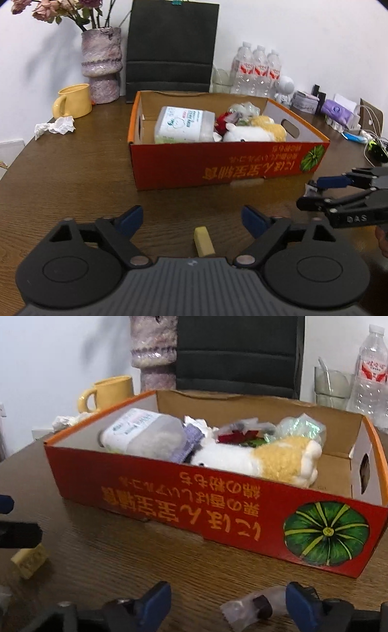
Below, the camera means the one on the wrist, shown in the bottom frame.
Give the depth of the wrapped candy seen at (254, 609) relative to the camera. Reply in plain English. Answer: From where the picture was taken, the wrapped candy seen at (254, 609) is about 14.6 centimeters away.
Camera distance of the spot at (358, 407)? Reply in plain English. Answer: Measured from the camera, the spot at (358, 407) is 47.1 centimeters away.
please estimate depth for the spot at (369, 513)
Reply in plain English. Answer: The distance between the lens and the spot at (369, 513) is 13.8 centimeters.
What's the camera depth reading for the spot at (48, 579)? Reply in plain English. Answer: The z-distance from the camera to the spot at (48, 579) is 19.2 centimeters.
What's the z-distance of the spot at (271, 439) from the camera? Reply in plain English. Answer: The spot at (271, 439) sits 27.7 centimeters from the camera.
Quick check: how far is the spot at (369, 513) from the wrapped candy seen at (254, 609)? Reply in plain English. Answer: A string stretched from the spot at (369, 513) to the wrapped candy seen at (254, 609) would measure 9.4 centimeters.
